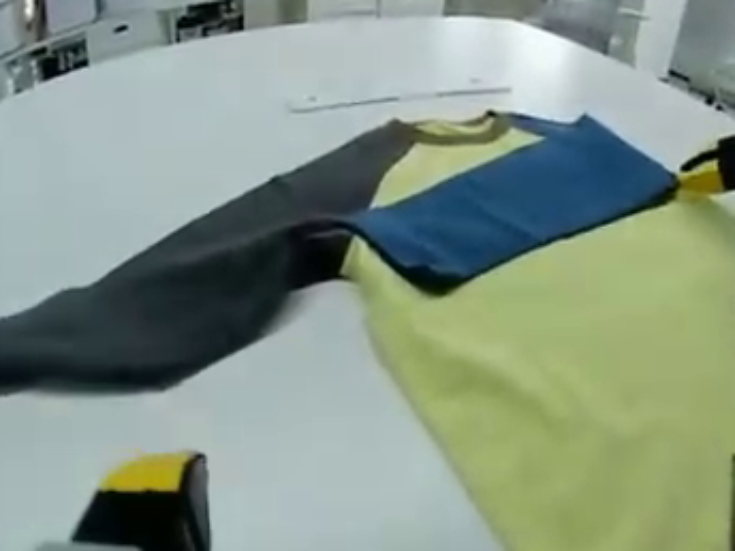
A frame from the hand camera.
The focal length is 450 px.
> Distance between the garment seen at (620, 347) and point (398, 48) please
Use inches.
27.0
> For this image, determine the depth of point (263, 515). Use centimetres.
16.5
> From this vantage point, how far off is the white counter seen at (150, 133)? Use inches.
18.3
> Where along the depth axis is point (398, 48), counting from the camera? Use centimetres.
73.3
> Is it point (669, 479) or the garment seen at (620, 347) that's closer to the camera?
point (669, 479)
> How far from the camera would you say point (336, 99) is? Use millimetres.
514
